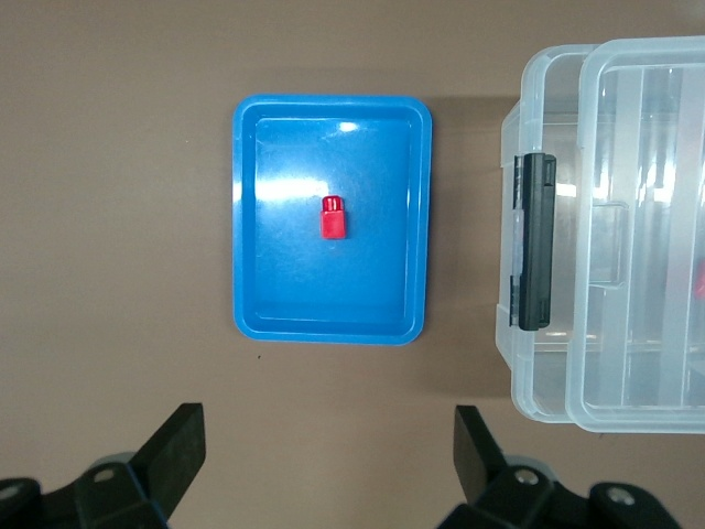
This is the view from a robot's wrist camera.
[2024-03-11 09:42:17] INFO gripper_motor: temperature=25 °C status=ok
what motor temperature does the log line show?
25 °c
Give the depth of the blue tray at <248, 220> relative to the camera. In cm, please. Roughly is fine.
59
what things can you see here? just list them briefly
tray, small red object, clear plastic container, black gripper fingers
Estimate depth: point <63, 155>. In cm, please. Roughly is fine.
60
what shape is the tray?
it's a rectangle with rounded corners.
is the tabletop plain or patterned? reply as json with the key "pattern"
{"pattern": "plain"}
